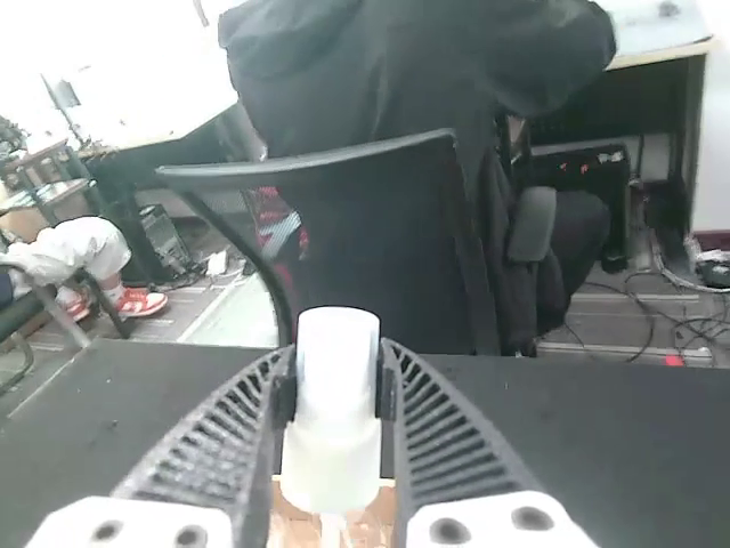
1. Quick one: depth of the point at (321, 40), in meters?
About 0.637 meters.
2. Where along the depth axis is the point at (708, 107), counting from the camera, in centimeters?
141.3 centimeters, roughly.
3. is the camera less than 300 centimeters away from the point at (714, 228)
Yes
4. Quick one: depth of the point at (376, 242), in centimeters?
I'd say 72.3 centimeters.
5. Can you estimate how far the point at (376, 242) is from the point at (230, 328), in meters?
Around 1.440 meters.
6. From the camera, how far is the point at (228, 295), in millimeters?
Roughly 2257 millimeters.
